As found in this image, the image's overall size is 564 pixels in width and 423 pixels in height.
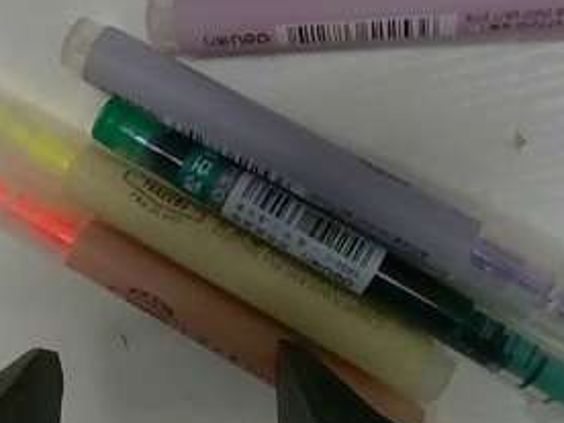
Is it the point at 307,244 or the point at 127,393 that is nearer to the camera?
the point at 307,244

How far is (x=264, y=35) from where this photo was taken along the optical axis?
0.139 m

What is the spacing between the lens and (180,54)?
147 mm

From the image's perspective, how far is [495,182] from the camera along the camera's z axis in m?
0.149

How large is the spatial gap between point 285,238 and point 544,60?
5.3cm

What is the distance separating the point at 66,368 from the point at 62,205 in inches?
1.55

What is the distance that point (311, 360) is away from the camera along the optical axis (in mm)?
131

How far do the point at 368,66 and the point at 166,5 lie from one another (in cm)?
3.7

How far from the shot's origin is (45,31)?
15.5 cm

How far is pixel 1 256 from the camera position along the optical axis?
17.0 cm

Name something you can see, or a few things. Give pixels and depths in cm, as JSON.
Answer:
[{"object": "yellow highlighter", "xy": [213, 240], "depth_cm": 15.1}, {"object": "green pen", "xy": [397, 264], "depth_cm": 15.0}, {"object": "lavender pen", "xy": [356, 182], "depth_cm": 14.3}, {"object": "pink-orange highlighter", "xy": [162, 299], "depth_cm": 15.6}, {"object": "purple pen", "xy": [458, 7], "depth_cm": 13.2}]

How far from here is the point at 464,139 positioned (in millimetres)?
147

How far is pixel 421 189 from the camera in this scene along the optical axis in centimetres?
15.1

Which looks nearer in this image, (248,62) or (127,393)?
(248,62)

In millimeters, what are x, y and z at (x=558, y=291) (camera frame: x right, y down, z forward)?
(47, 14, 144)

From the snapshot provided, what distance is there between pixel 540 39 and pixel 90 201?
0.085m

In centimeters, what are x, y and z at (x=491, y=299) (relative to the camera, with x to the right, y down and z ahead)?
(3.7, 1.6, 14.9)
